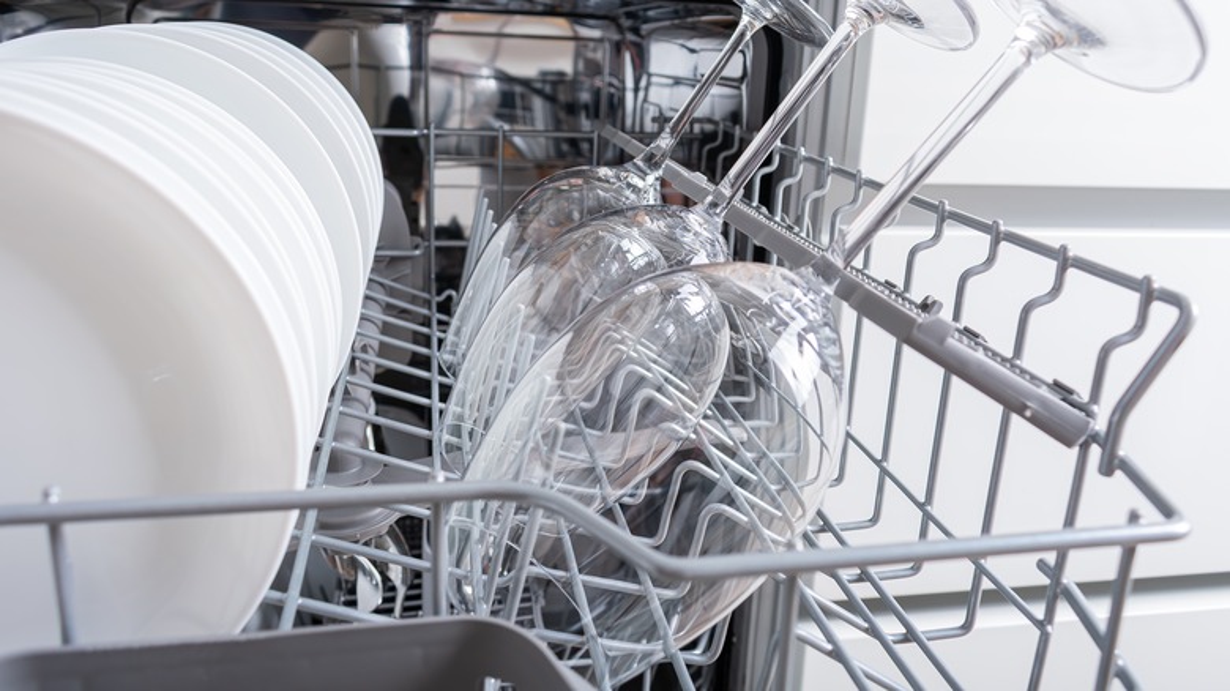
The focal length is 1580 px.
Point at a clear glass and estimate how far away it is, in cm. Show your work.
Location: (675, 458)
Edge pixels: (511, 616), (817, 284)
Apparent size = √((817 - 511)² + (616 - 284)²) = 452 px
Real size ≈ 11.0 cm
Depth = focal length · real size / apparent size = 1580 · 11.0 / 452 = 38.5 cm
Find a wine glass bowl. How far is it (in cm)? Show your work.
Location: (563, 303)
Edge pixels: (437, 436), (686, 209)
Apparent size = √((686 - 437)² + (436 - 209)²) = 337 px
Real size ≈ 9.5 cm
Depth = focal length · real size / apparent size = 1580 · 9.5 / 337 = 44.5 cm
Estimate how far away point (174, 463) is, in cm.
34.2
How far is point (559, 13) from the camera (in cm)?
61.4
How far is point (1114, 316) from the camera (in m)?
0.619
